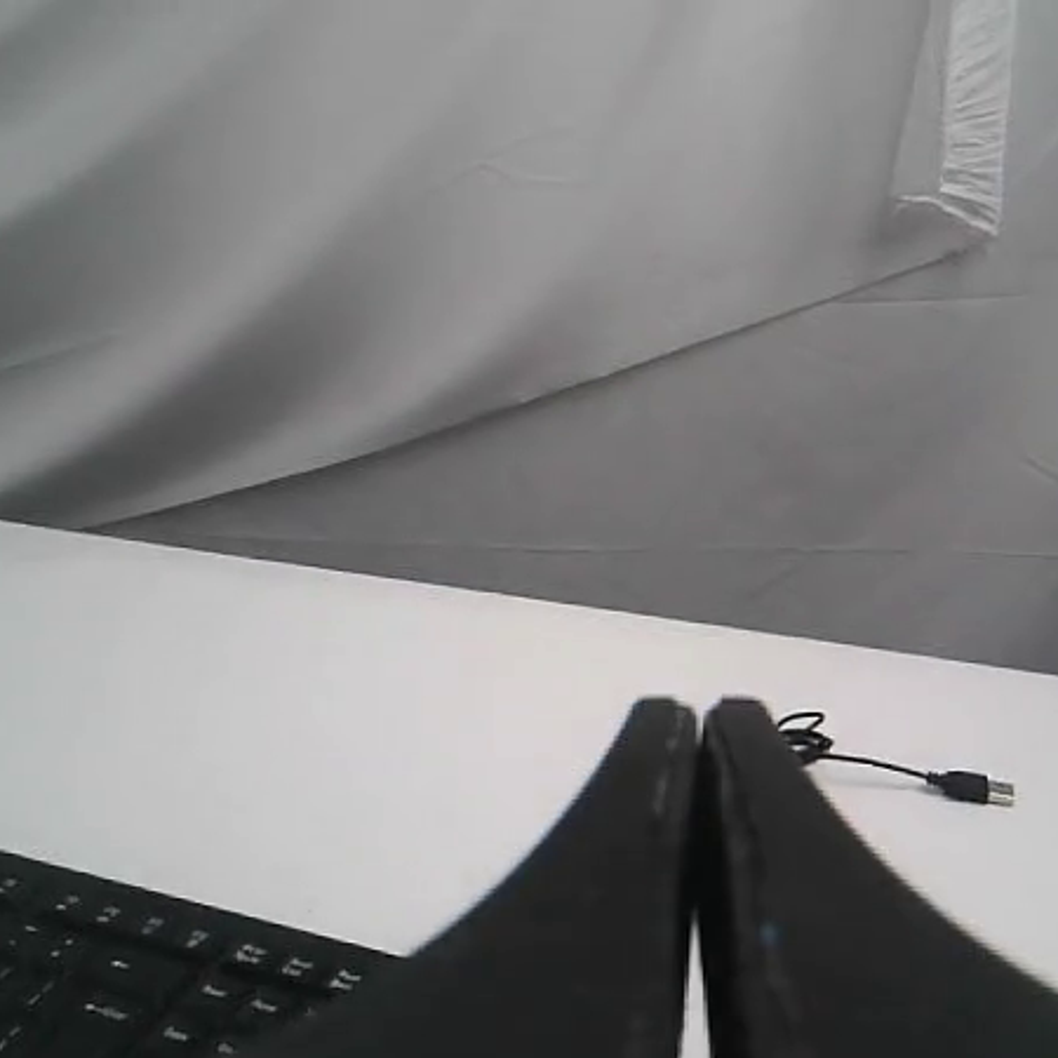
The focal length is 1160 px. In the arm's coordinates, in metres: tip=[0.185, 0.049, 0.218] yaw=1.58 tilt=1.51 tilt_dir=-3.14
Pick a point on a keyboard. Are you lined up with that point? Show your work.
Keyboard: pixel (90, 998)
Spot straight below the gripper: below the picture
Error right in the picture ≈ -0.183 m
Error up in the picture ≈ 0.191 m
Picture right, in the arm's axes = (cos(yaw), sin(yaw)) = (cos(1.58), sin(1.58)) = (-0.009, 1.000)
Picture up, in the arm's axes = (-sin(yaw), cos(yaw)) = (-1.000, -0.009)
Move = error right × picture right + error up × picture up = -0.183 × (-0.009, 1.000) + 0.191 × (-1.000, -0.009) = (-0.189, -0.185) m
Goal = tip + move = (0.185, 0.049) + (-0.189, -0.185) = (-0.004, -0.136) m
Length of the move = √((-0.189)² + (-0.185)²) = 0.264 m
Lined up (within 0.02 m)? 0.264 ≥ 0.02, so no
